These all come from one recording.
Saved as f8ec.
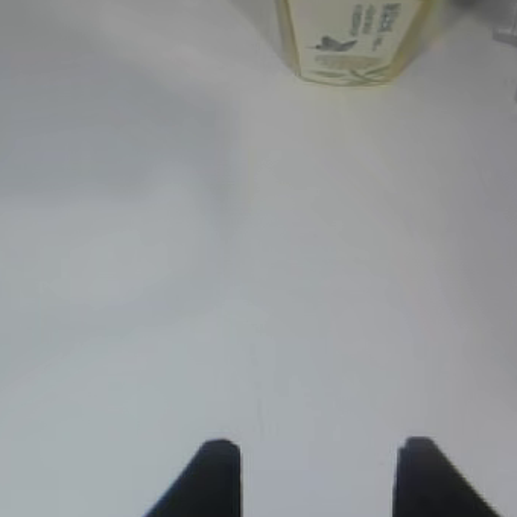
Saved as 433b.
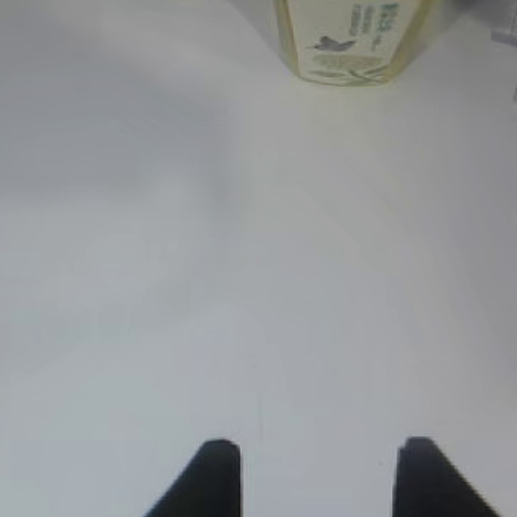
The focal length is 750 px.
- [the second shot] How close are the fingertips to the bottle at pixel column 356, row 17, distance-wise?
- About 7.4 in.
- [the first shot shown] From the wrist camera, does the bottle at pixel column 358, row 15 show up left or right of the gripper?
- Right.
